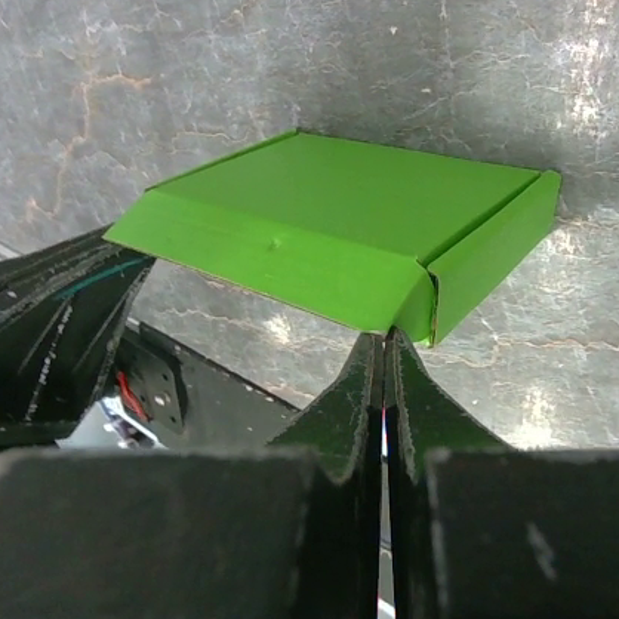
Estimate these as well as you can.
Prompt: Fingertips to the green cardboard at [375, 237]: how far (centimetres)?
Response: Roughly 3 cm

